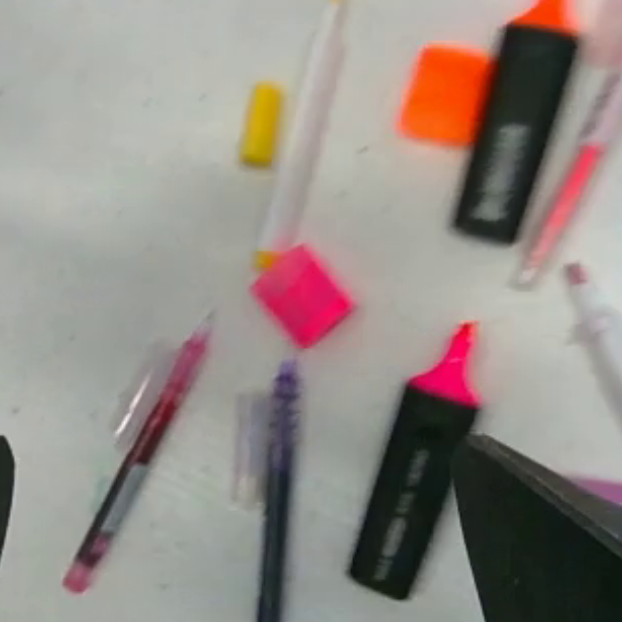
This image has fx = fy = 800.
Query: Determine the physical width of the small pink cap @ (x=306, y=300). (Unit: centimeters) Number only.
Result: 3.2
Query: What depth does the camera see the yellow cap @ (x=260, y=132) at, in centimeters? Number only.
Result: 30.4
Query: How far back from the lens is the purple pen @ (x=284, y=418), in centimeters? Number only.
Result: 29.4
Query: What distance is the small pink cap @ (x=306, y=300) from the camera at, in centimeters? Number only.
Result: 28.9
